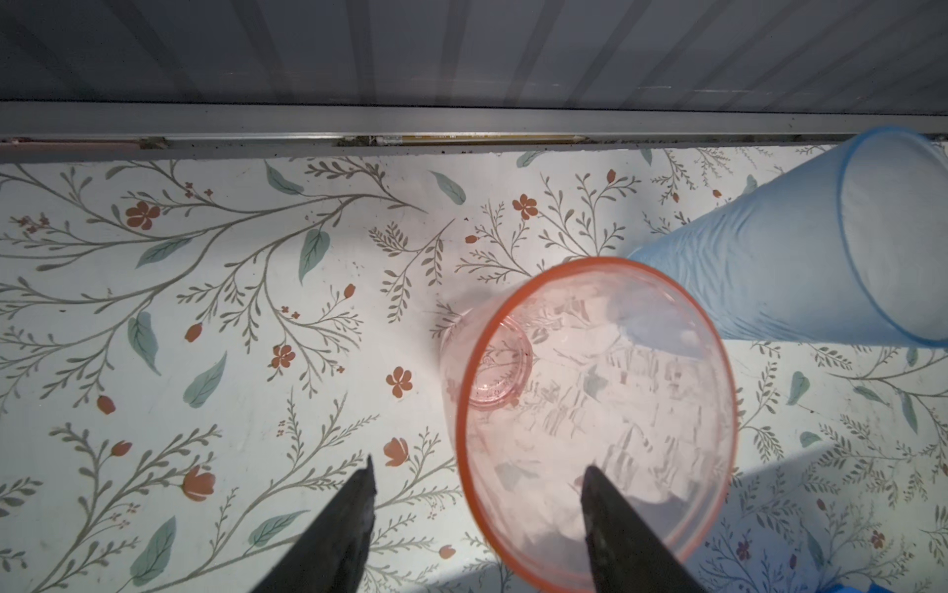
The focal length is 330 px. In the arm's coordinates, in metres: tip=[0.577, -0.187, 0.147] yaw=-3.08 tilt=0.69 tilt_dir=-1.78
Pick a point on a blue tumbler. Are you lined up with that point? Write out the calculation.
Blue tumbler: at (770, 267)
Going straight down, the gripper lands at: (471, 489)
Gap right in the image ≈ 0.135 m
Gap up in the image ≈ 0.070 m
Image right, in the arm's axes = (cos(yaw), sin(yaw)) = (cos(-3.08), sin(-3.08)) = (-0.998, -0.062)
Image up, in the arm's axes = (-sin(yaw), cos(yaw)) = (0.062, -0.998)
Move = gap right * image right + gap up * image up = 0.135 * (-0.998, -0.062) + 0.070 * (0.062, -0.998) = (-0.130, -0.078) m
Target = tip + move = (0.577, -0.187) + (-0.130, -0.078) = (0.447, -0.265) m
Length of the move = sqrt((-0.130)^2 + (-0.078)^2) = 0.152 m
Lined up (within 0.02 m)? 0.152 >= 0.02, so no
